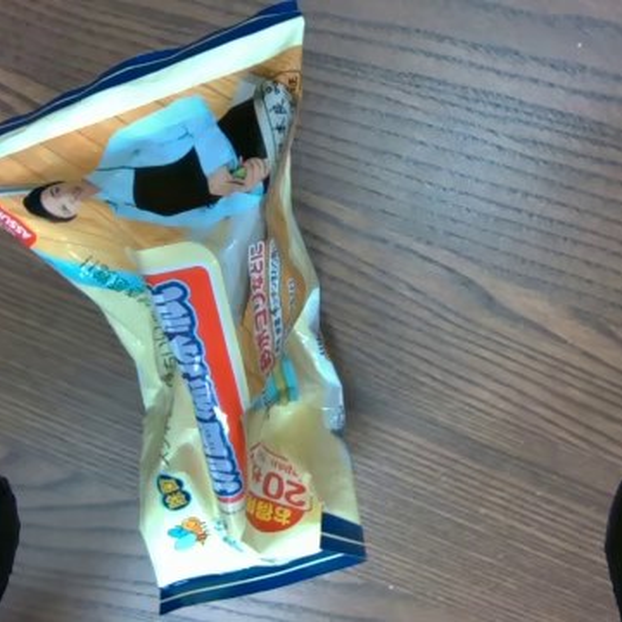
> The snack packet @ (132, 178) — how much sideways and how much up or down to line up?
2.1 inches to the left / 1.3 inches up
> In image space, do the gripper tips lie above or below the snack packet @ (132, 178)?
below
